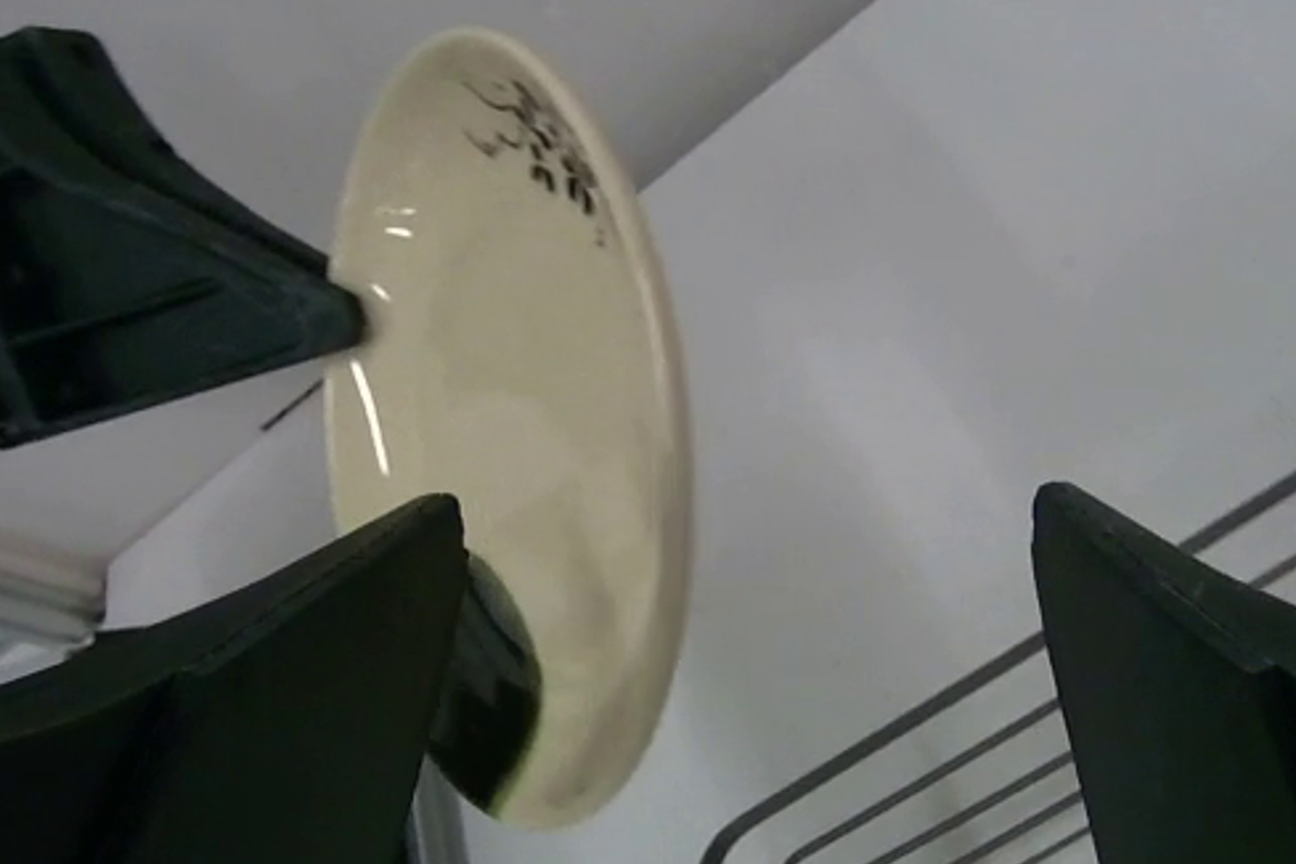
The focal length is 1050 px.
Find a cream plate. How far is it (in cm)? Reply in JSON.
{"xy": [518, 382], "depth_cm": 21.8}
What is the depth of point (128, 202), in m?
0.24
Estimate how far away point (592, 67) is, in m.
0.65
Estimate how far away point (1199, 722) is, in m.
0.09
